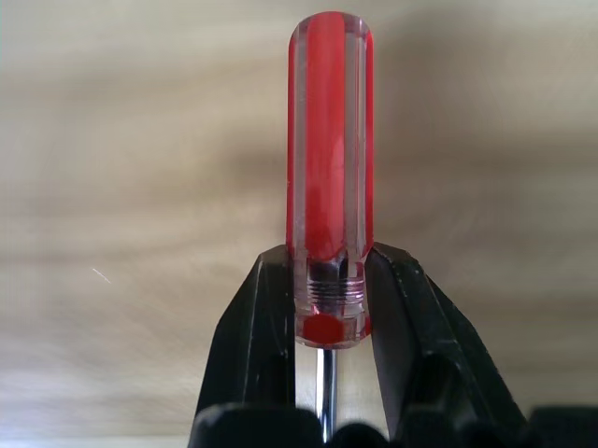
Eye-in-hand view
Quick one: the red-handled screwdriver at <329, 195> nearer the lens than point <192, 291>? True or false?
True
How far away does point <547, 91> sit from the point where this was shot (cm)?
I'd say 13.1 centimeters.
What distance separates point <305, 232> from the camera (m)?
It's roughly 0.096 meters from the lens.
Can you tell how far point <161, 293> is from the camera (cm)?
Approximately 14.5 centimeters.
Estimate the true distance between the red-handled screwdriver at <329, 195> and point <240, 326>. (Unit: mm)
41 millimeters
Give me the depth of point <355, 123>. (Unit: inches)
Around 3.7 inches.
